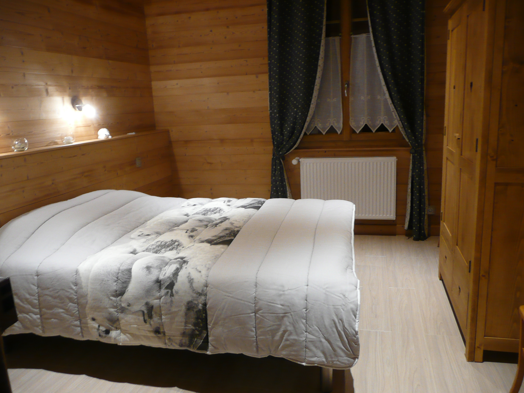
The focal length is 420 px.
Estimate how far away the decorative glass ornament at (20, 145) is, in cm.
278.5
